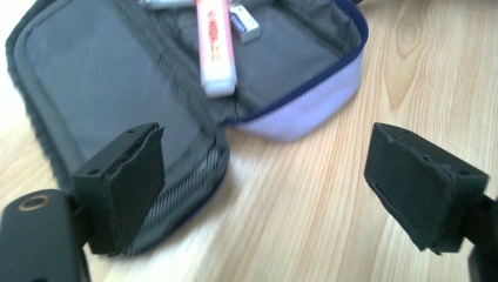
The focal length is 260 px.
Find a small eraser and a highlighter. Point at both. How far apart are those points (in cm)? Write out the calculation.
Small eraser: at (244, 24), depth: about 21.3 cm
Highlighter: at (219, 75), depth: about 17.8 cm
Difference across the image: about 5.5 cm
Depth difference = 21.3 - 17.8 = 3.5 cm
Straight-line distance = sqrt(difference across the image^2 + depth difference^2) = sqrt(5.5^2 + 3.5^2) = 6.5 cm
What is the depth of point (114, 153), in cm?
7.7
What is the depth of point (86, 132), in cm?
16.8
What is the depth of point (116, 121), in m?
0.166
